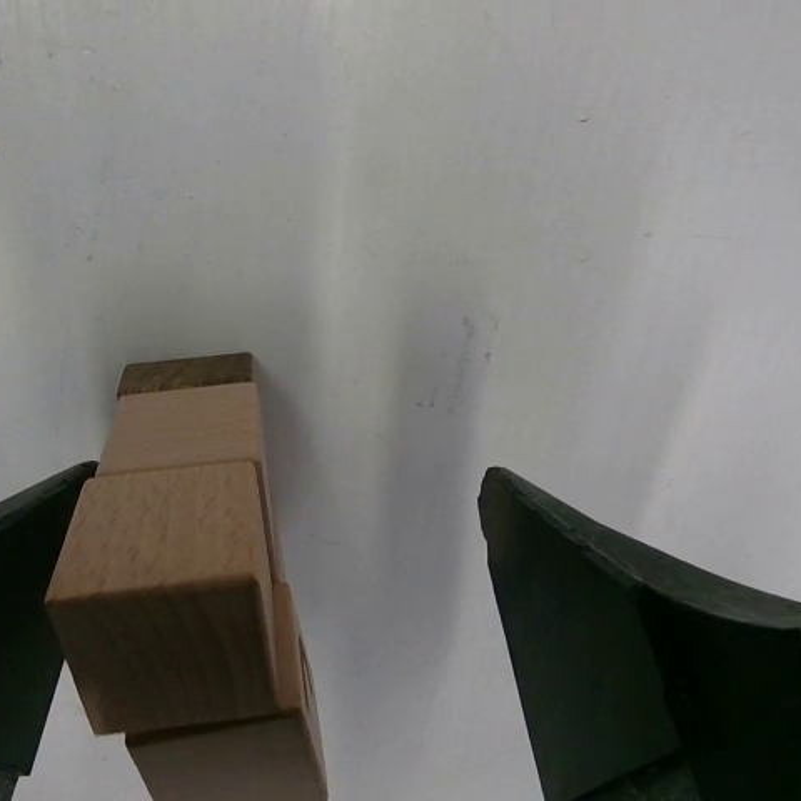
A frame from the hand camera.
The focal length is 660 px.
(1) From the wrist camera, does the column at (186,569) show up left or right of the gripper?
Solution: left
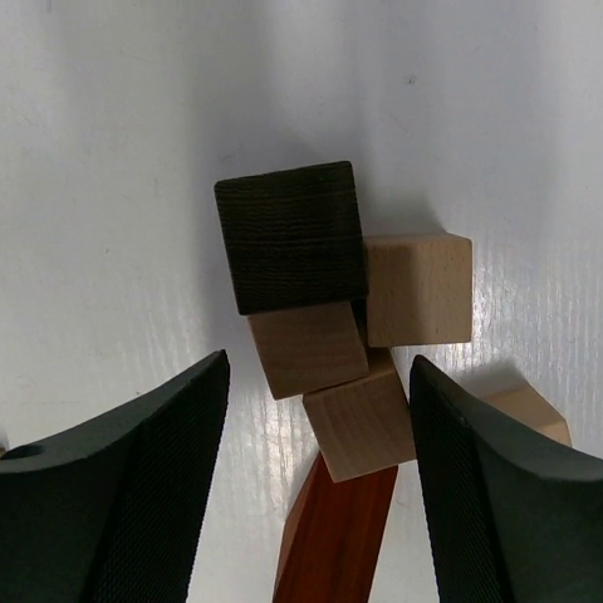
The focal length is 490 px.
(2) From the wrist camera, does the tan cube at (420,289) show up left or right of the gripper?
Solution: right
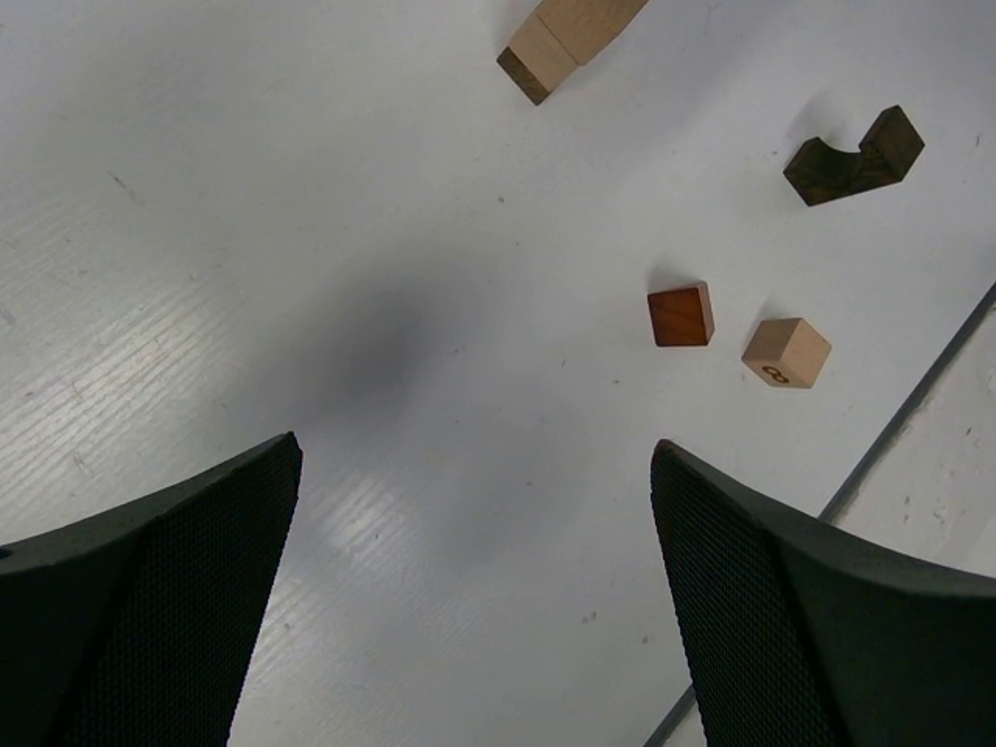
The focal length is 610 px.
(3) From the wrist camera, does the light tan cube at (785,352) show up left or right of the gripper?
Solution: right
